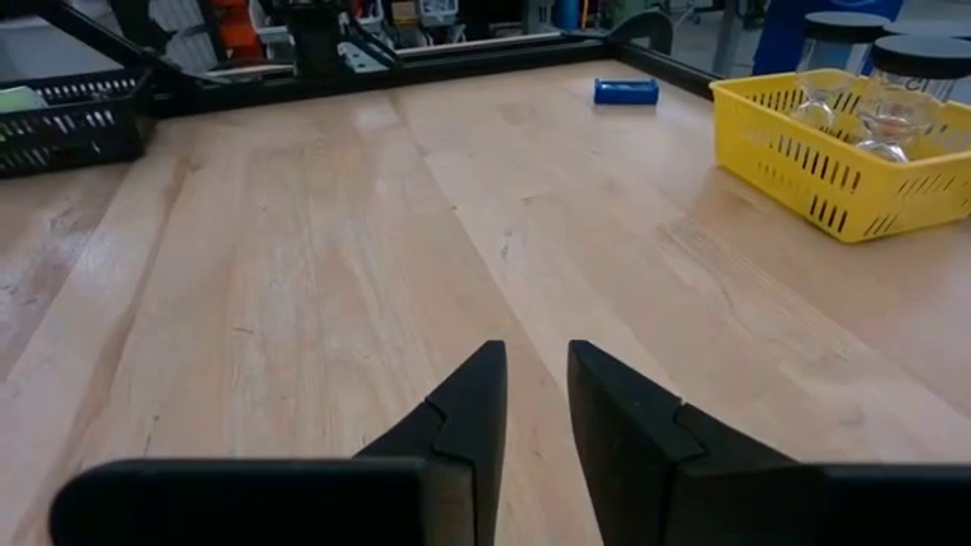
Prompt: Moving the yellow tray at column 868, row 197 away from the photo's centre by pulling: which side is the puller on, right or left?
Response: Right

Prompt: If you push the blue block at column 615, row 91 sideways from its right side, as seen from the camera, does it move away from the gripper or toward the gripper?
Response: Toward the gripper

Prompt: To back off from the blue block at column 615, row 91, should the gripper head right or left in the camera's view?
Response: Left

